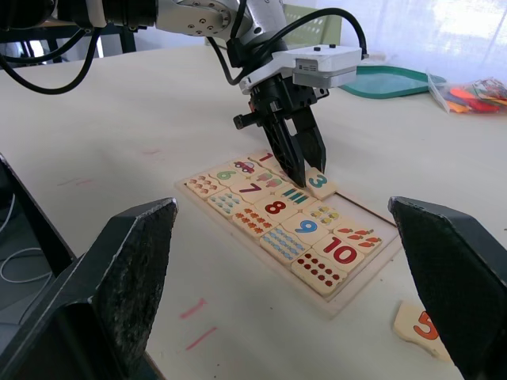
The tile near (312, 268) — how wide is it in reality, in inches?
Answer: 1.4 inches.
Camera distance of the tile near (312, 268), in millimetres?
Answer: 237 millimetres.
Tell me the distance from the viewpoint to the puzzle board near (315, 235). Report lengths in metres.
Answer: 0.267 metres.
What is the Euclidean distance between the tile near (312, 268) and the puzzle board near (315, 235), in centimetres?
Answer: 3.7 centimetres.
